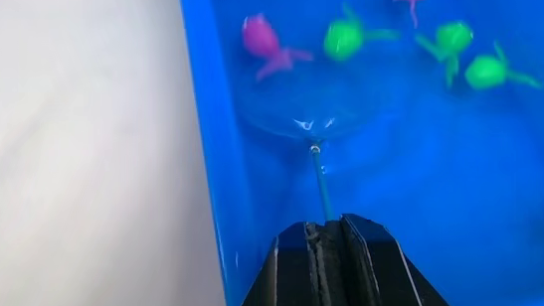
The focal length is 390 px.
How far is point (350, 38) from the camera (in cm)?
19.3
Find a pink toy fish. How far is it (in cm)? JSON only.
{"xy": [260, 37], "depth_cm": 18.7}
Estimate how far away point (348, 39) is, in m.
0.193
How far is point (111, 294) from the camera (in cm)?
16.3
